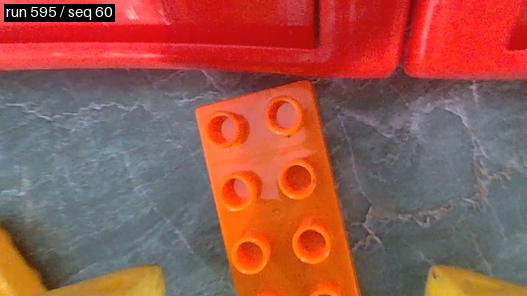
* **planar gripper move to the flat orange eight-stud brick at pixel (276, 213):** 0.5 centimetres to the left; 1.3 centimetres up
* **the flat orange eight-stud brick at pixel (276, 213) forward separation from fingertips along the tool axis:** 1.1 centimetres
